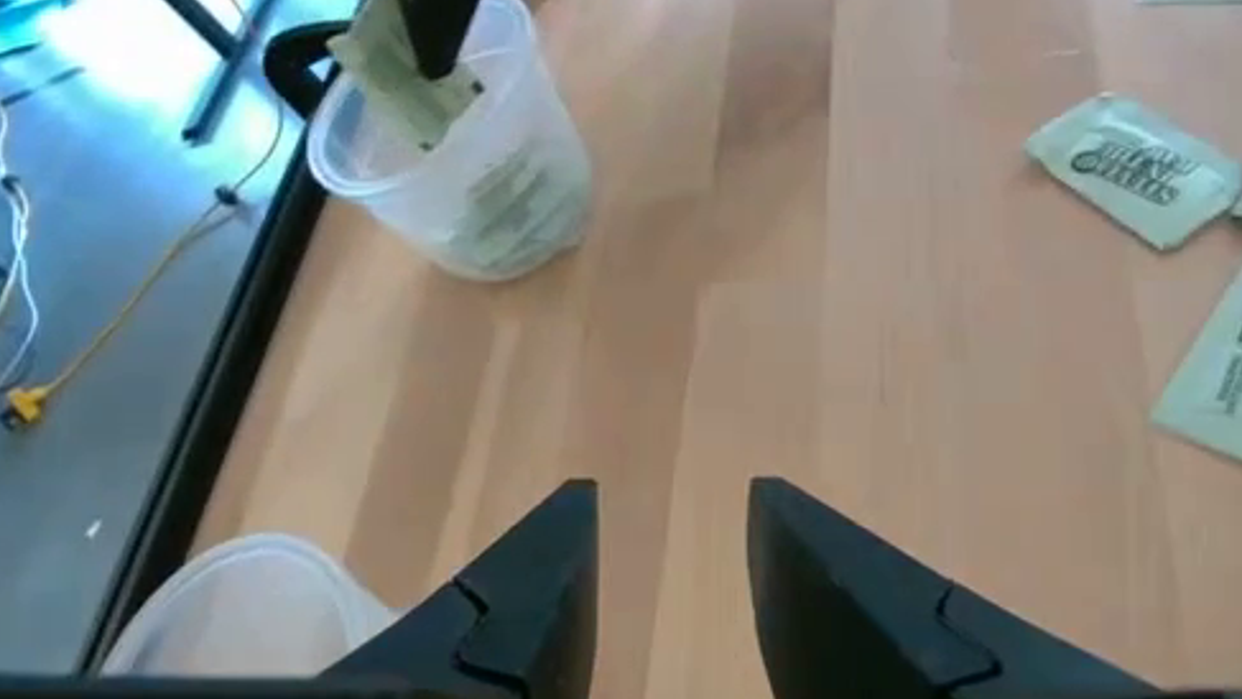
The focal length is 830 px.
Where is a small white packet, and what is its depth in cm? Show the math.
Position in the image: (1151, 177)
Endpoints: (1067, 115), (1213, 217)
Apparent size = √((1213 − 1067)² + (217 − 115)²) = 178 px
Physical size ≈ 6.0 cm
Distance from the camera = focal length × physical size / apparent size = 830 × 6.0 / 178 = 28.0 cm
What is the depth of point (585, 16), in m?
0.45
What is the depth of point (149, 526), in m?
0.39
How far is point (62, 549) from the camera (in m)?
1.94
